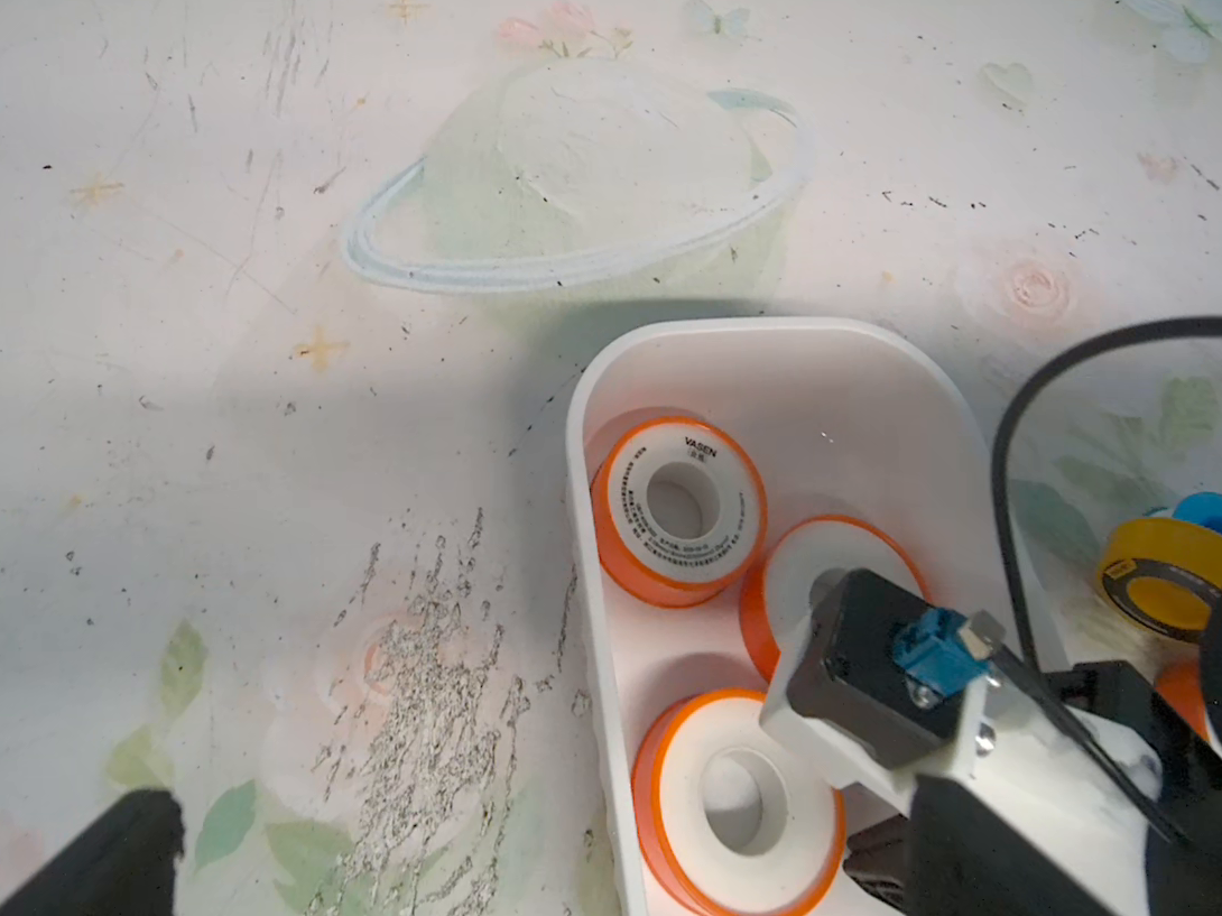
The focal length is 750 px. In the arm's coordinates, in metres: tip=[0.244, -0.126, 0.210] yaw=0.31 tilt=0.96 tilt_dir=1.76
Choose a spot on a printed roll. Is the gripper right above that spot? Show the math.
Printed roll: pixel (682, 507)
Going straight down, the gripper lands at: (445, 787)
Error right in the image ≈ 0.096 m
Error up in the image ≈ 0.099 m
Image right, in the arm's axes = (cos(yaw), sin(yaw)) = (cos(0.31), sin(0.31)) = (0.952, 0.305)
Image up, in the arm's axes = (-sin(yaw), cos(yaw)) = (-0.305, 0.952)
Move = error right × image right + error up × image up = 0.096 × (0.952, 0.305) + 0.099 × (-0.305, 0.952) = (0.061, 0.124) m
Target = tip + move = (0.244, -0.126) + (0.061, 0.124) = (0.305, -0.002) m
Distance to move = √(0.061² + 0.124²) = 0.138 m
Lined up (within 0.02 m)? 0.138 ≥ 0.02, so no
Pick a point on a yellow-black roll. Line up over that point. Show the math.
Yellow-black roll: pixel (1164, 574)
Going straight down, the gripper lands at: (445, 787)
Error right in the image ≈ 0.296 m
Error up in the image ≈ 0.072 m
Image right, in the arm's axes = (cos(yaw), sin(yaw)) = (cos(0.31), sin(0.31)) = (0.952, 0.305)
Image up, in the arm's axes = (-sin(yaw), cos(yaw)) = (-0.305, 0.952)
Move = error right × image right + error up × image up = 0.296 × (0.952, 0.305) + 0.072 × (-0.305, 0.952) = (0.260, 0.159) m
Target = tip + move = (0.244, -0.126) + (0.260, 0.159) = (0.504, 0.033) m
Distance to move = √(0.260² + 0.159²) = 0.305 m
Lined up before the move (within 0.02 m)? 0.305 ≥ 0.02, so no
